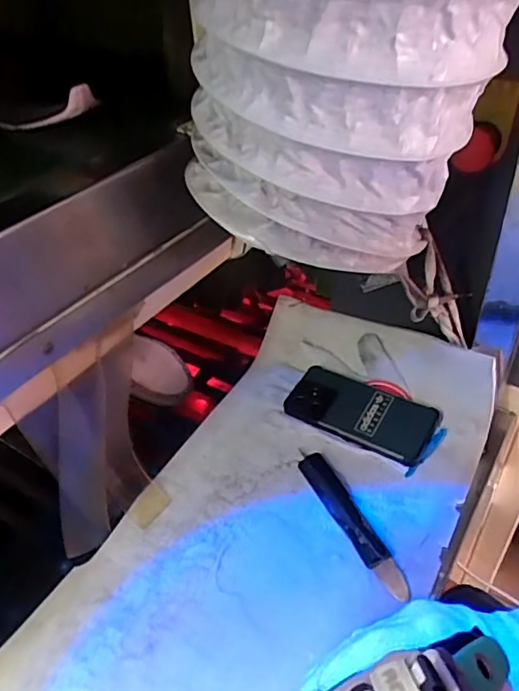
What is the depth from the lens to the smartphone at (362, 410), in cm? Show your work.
Edge pixels: (295, 385), (430, 443)
Actual span across the view ≈ 16.9 cm
Span in pixels = √((430 - 295)² + (443 - 385)²) = 147 px
Focal length ≈ 540 px
Distance = focal length · actual span / span in pixels = 540 · 16.9 / 147 = 62.1 cm
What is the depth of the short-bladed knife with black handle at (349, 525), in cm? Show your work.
Edge pixels: (304, 453), (407, 602)
Actual span across the view ≈ 17.8 cm
Span in pixels = √((407 - 304)² + (602 - 453)²) = 181 px
Distance = focal length · actual span / span in pixels = 540 · 17.8 / 181 = 53.1 cm
